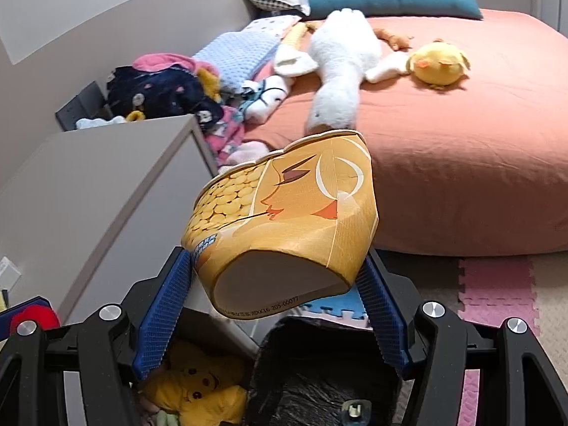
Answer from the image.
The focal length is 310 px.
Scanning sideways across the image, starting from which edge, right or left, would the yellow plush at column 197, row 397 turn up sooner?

left

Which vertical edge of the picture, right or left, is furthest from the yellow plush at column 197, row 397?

right

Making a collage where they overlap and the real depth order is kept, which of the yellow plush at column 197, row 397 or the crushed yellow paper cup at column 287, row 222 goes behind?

the yellow plush

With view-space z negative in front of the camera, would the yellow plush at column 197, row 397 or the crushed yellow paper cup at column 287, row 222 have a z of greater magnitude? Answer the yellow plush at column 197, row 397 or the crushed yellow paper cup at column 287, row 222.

the yellow plush

